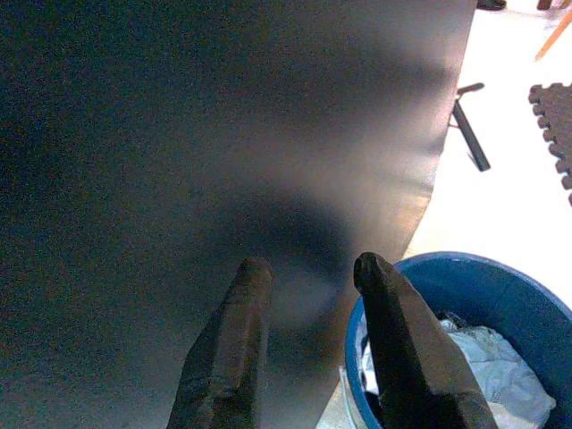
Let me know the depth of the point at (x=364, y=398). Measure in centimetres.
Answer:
The depth of the point at (x=364, y=398) is 40.7cm.
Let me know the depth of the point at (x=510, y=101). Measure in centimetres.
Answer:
The depth of the point at (x=510, y=101) is 103.9cm.
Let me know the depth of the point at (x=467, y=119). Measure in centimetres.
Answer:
The depth of the point at (x=467, y=119) is 102.7cm.
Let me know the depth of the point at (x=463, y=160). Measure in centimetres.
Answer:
The depth of the point at (x=463, y=160) is 94.6cm.
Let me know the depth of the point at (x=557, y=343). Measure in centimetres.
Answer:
The depth of the point at (x=557, y=343) is 47.2cm.
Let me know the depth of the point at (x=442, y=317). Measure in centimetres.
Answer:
The depth of the point at (x=442, y=317) is 60.4cm.
